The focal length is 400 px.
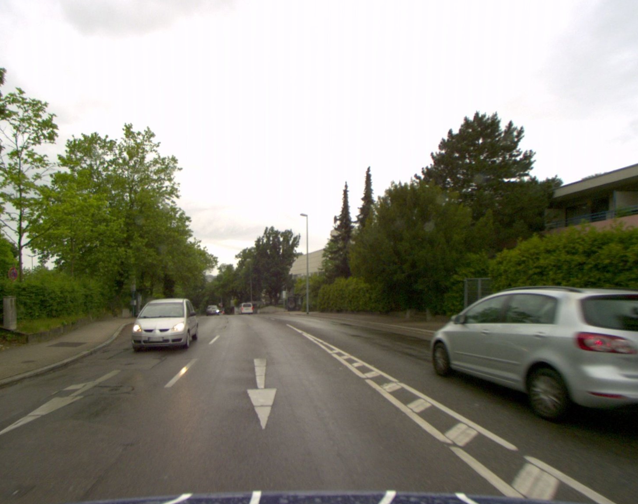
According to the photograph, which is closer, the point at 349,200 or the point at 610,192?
the point at 610,192

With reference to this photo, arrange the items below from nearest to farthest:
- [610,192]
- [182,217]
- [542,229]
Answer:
1. [610,192]
2. [542,229]
3. [182,217]

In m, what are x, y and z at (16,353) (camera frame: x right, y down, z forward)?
(-8.67, 2.87, 9.91)

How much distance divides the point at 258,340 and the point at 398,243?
1050cm

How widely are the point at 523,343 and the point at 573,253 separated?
31.5ft

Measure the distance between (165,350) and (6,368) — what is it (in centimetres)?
405

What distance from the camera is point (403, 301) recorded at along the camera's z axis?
25764mm

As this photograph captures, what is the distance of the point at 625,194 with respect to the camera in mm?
24195

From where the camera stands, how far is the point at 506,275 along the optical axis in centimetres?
1637

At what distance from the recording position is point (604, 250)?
41.8 feet

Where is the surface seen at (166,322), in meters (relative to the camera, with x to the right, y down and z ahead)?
(-4.61, 2.11, 11.20)

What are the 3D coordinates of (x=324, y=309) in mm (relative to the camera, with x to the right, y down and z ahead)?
(278, 6302, 42997)

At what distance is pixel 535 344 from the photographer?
17.0 feet

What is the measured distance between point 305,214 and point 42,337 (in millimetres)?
31076

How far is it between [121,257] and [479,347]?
90.8 feet

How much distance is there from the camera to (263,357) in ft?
33.1

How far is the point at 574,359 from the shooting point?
180 inches

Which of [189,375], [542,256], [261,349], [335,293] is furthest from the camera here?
[335,293]

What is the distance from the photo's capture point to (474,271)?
783 inches

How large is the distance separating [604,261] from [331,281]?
31.8m

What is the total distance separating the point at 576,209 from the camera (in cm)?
2883

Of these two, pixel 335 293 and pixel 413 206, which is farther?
pixel 335 293

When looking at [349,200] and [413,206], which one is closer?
[413,206]
